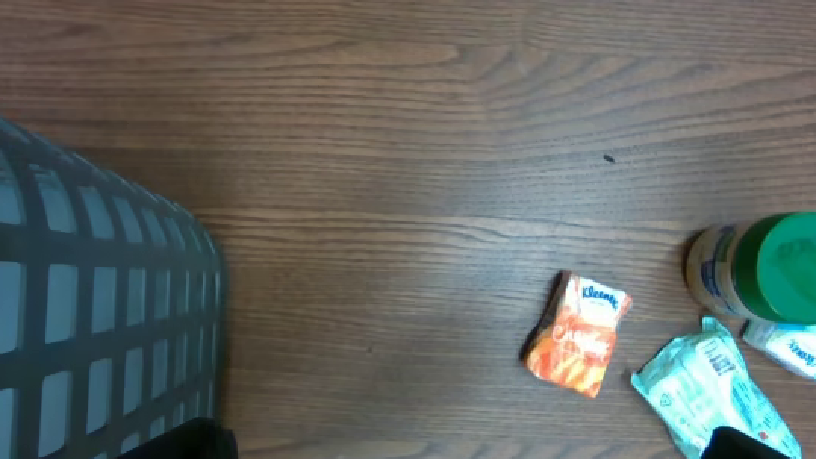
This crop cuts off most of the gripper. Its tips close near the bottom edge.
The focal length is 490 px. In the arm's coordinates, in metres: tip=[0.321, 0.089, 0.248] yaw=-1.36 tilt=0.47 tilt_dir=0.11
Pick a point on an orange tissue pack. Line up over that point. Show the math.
Orange tissue pack: pixel (576, 334)
Going straight down, the gripper lands at: (445, 326)
Gap right in the picture: about 0.085 m
Gap up in the picture: about -0.002 m
Picture right, in the arm's axes = (cos(yaw), sin(yaw)) = (cos(-1.36), sin(-1.36)) = (0.209, -0.978)
Picture up, in the arm's axes = (-sin(yaw), cos(yaw)) = (0.978, 0.209)
Move = gap right * picture right + gap up * picture up = 0.085 * (0.209, -0.978) + (-0.002) * (0.978, 0.209) = (0.016, -0.084) m
Target = tip + move = (0.321, 0.089) + (0.016, -0.084) = (0.337, 0.005) m
Distance to move = sqrt(0.016^2 + (-0.084)^2) = 0.086 m
Lined up before moving (within 0.02 m)? 0.086 >= 0.02, so no
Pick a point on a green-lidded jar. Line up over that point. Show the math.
Green-lidded jar: pixel (777, 265)
Going straight down, the gripper lands at: (445, 326)
Gap right in the picture: about 0.187 m
Gap up in the picture: about 0.042 m
Picture right, in the arm's axes = (cos(yaw), sin(yaw)) = (cos(-1.36), sin(-1.36)) = (0.209, -0.978)
Picture up, in the arm's axes = (-sin(yaw), cos(yaw)) = (0.978, 0.209)
Move = gap right * picture right + gap up * picture up = 0.187 * (0.209, -0.978) + 0.042 * (0.978, 0.209) = (0.080, -0.174) m
Target = tip + move = (0.321, 0.089) + (0.080, -0.174) = (0.401, -0.085) m
Distance to move = sqrt(0.080^2 + (-0.174)^2) = 0.192 m
Lined up before moving (within 0.02 m)? 0.192 >= 0.02, so no
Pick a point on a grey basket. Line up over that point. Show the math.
Grey basket: pixel (105, 279)
Going straight down, the gripper lands at: (445, 326)
Gap right in the picture: about -0.136 m
Gap up in the picture: about 0.032 m
Picture right, in the arm's axes = (cos(yaw), sin(yaw)) = (cos(-1.36), sin(-1.36)) = (0.209, -0.978)
Picture up, in the arm's axes = (-sin(yaw), cos(yaw)) = (0.978, 0.209)
Move = gap right * picture right + gap up * picture up = -0.136 * (0.209, -0.978) + 0.032 * (0.978, 0.209) = (0.003, 0.140) m
Target = tip + move = (0.321, 0.089) + (0.003, 0.140) = (0.324, 0.229) m
Distance to move = sqrt(0.003^2 + 0.140^2) = 0.140 m
Lined up before moving (within 0.02 m)? 0.140 >= 0.02, so no
